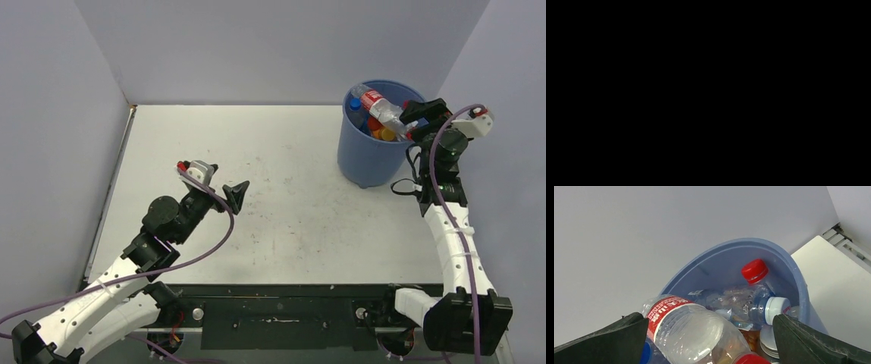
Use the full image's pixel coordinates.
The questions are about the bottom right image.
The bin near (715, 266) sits 7.8 inches from the gripper's fingertips.
